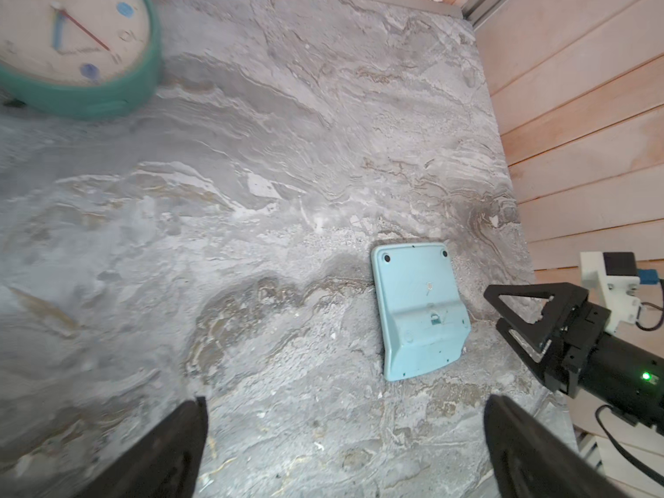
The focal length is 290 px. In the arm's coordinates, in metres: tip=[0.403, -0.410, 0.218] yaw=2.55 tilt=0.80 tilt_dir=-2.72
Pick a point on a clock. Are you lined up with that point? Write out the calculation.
Clock: pixel (46, 36)
Where the gripper would land if lowered straight down: (242, 339)
Gap right in the image ≈ -0.146 m
Gap up in the image ≈ 0.199 m
Image right, in the arm's axes = (cos(yaw), sin(yaw)) = (cos(2.55), sin(2.55)) = (-0.830, 0.558)
Image up, in the arm's axes = (-sin(yaw), cos(yaw)) = (-0.558, -0.830)
Move = gap right × image right + gap up × image up = -0.146 × (-0.830, 0.558) + 0.199 × (-0.558, -0.830) = (0.010, -0.247) m
Target = tip + move = (0.403, -0.410) + (0.010, -0.247) = (0.413, -0.657) m
Distance to move = √(0.010² + (-0.247)²) = 0.247 m
Lined up (within 0.02 m)? 0.247 ≥ 0.02, so no
